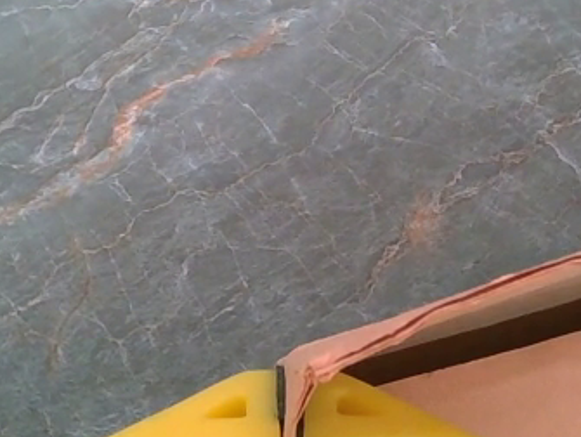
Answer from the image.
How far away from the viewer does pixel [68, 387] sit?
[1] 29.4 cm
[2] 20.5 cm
2
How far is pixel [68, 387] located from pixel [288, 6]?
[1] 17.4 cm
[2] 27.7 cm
1
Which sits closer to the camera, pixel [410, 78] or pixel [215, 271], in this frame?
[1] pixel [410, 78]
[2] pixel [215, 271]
2
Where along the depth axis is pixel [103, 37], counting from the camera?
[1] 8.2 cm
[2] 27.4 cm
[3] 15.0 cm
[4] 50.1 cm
2
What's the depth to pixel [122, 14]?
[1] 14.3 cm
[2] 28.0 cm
2
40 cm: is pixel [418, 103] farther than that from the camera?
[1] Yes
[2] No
2
